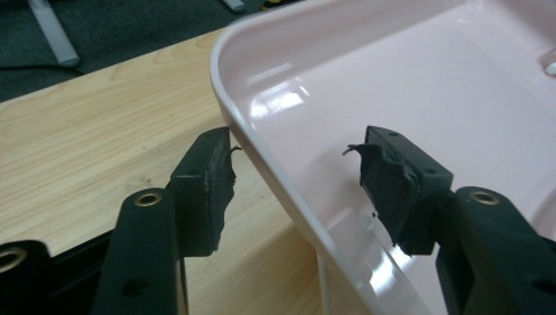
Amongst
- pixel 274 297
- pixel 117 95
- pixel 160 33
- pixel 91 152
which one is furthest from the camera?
pixel 160 33

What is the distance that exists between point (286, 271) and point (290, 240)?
21 millimetres

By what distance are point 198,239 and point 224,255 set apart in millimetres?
122

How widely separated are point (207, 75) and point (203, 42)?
0.050m

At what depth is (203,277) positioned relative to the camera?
186 mm

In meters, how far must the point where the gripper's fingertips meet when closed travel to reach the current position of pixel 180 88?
0.194

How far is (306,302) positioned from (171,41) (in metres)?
1.309

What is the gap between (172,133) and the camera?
9.39 inches

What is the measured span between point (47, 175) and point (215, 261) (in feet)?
0.455

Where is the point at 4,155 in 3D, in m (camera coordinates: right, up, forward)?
(-0.201, 0.002, 0.208)

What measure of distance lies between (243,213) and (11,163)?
173mm

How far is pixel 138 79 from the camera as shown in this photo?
0.263 m

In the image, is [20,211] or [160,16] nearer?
[20,211]

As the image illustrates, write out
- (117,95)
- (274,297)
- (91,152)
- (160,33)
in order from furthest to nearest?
(160,33) > (117,95) > (91,152) > (274,297)

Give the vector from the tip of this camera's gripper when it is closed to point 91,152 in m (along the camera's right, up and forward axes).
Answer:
(-0.149, -0.001, 0.111)

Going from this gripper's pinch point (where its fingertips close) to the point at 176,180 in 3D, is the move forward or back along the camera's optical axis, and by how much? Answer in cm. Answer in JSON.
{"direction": "back", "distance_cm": 3.0}

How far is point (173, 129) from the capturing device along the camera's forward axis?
9.48 inches

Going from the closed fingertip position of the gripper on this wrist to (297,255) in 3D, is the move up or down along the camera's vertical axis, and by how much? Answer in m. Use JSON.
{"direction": "down", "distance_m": 0.074}

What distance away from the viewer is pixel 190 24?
51.73 inches

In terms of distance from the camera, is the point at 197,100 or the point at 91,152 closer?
the point at 91,152

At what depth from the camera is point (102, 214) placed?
197mm

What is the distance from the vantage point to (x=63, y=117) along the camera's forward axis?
231mm

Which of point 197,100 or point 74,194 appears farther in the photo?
point 197,100

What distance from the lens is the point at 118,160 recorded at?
0.718 ft

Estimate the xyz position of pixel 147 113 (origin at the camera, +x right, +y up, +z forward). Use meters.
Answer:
(-0.113, 0.038, 0.245)

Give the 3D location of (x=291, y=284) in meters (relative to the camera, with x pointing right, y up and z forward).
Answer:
(0.009, -0.085, 0.191)

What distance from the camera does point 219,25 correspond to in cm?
133.4
